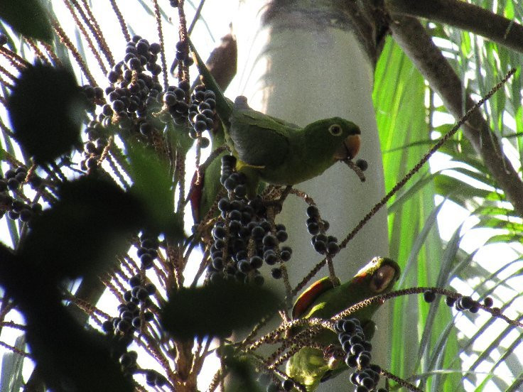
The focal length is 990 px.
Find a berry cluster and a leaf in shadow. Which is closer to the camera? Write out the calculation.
Berry cluster: pixel (134, 313), depth ≈ 145.7 cm
Leaf in shadow: pixel (82, 229), depth ≈ 94.2 cm
Depths: 94.2 < 145.7
Closer to the camera: leaf in shadow
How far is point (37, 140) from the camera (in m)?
0.971
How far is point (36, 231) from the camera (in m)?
0.932
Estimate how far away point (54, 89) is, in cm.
99.5
